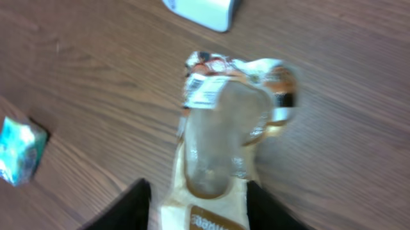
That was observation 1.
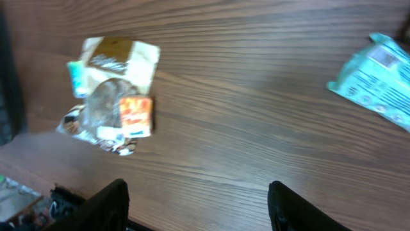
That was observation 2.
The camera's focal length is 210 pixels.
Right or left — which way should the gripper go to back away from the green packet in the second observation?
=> left
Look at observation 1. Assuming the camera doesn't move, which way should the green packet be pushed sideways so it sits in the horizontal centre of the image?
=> right
